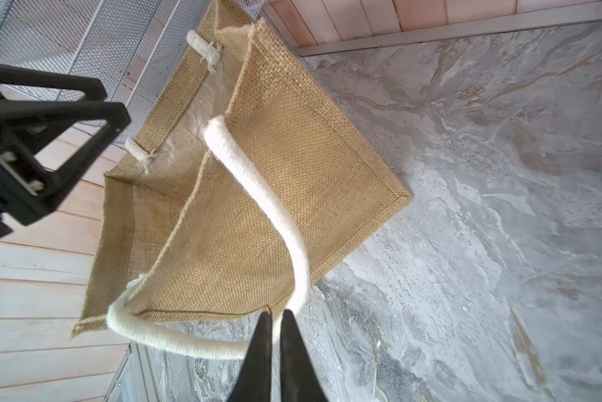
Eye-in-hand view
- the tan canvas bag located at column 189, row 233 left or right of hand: Left
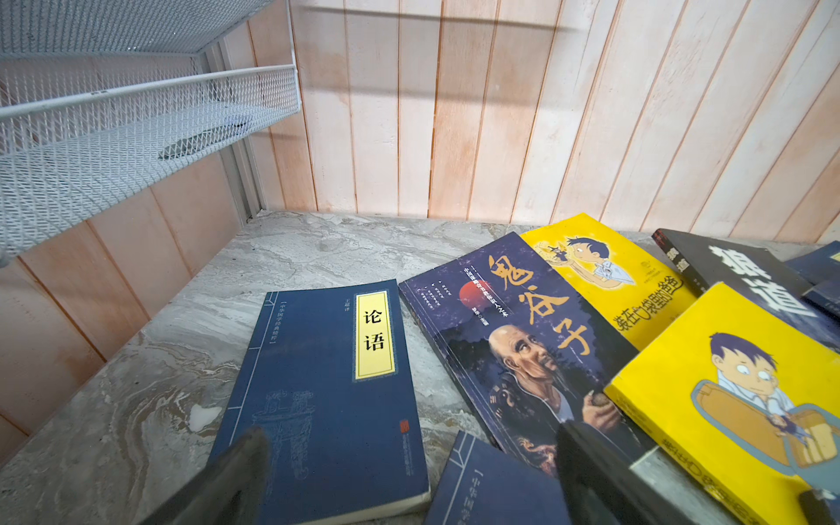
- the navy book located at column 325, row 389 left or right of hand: Left
